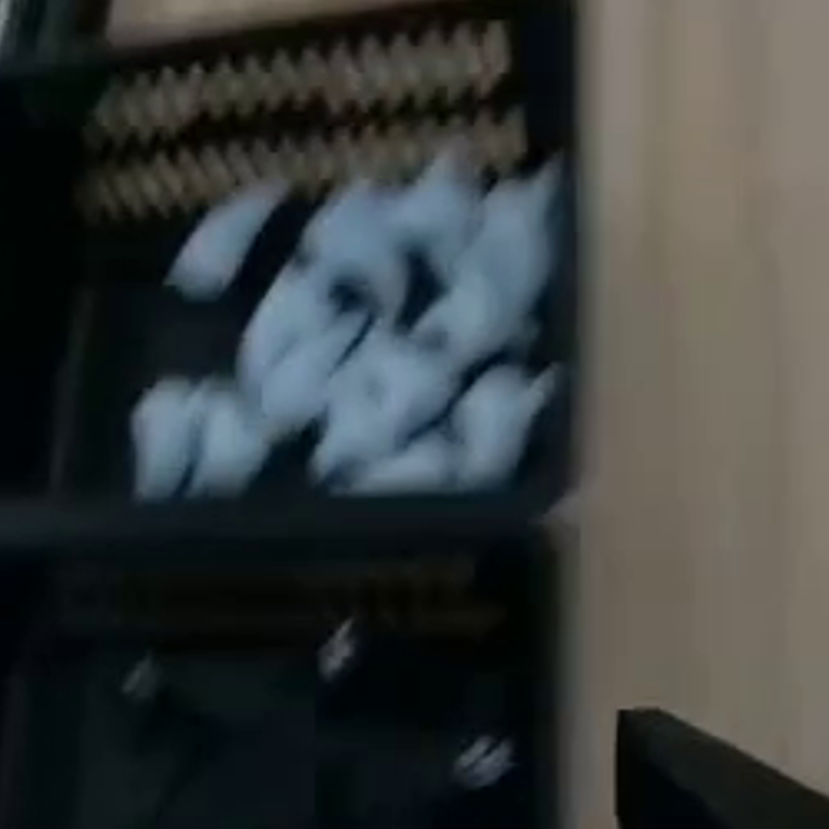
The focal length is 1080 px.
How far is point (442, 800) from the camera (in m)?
0.215
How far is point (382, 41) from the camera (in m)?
0.227
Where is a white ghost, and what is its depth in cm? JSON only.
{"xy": [210, 260], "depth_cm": 26.0}
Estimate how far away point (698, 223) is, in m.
0.237
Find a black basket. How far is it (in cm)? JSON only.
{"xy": [11, 800], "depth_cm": 24.0}
